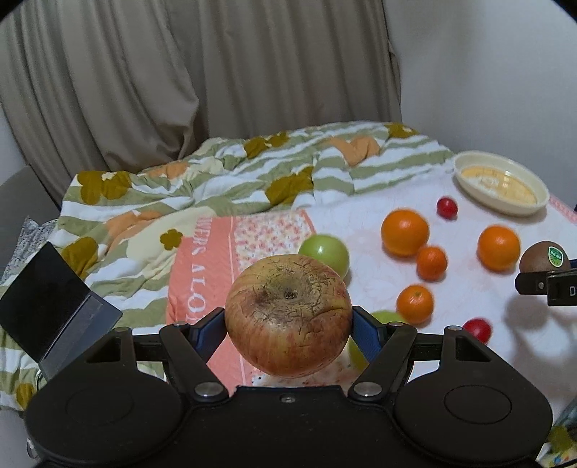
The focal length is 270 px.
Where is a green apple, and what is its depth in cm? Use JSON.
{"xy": [323, 247], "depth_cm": 26.4}
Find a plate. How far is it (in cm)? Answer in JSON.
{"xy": [493, 179], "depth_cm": 39.0}
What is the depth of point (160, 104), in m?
1.030
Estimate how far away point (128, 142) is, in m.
1.096
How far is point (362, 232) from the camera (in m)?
0.344
